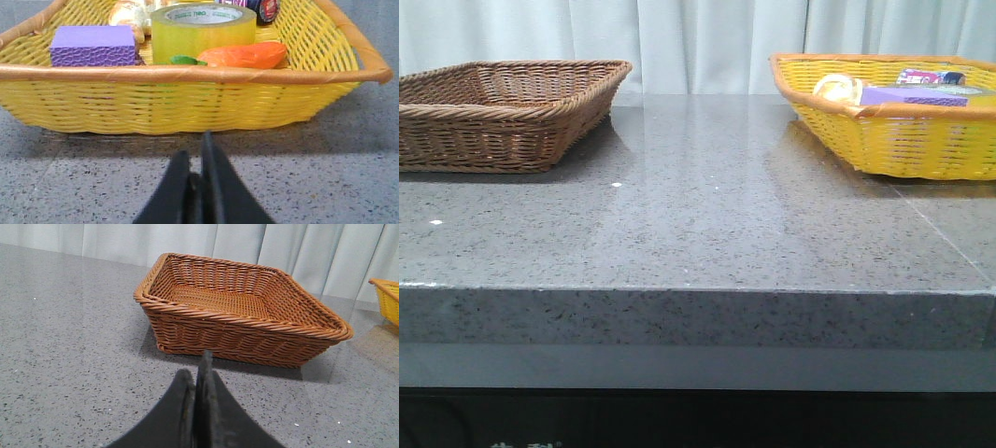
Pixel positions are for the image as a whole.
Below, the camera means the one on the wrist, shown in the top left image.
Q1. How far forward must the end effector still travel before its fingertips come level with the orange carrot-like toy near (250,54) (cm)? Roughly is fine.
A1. Still 27 cm.

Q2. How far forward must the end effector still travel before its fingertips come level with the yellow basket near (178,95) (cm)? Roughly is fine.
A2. Still 16 cm.

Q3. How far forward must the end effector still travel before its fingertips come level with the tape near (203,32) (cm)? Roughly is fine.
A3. Still 28 cm.

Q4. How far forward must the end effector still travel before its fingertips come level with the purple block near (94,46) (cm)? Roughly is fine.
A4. Still 20 cm.

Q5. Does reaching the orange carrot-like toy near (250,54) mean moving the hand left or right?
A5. Right for the orange carrot-like toy near (250,54).

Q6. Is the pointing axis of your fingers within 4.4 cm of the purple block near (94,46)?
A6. No

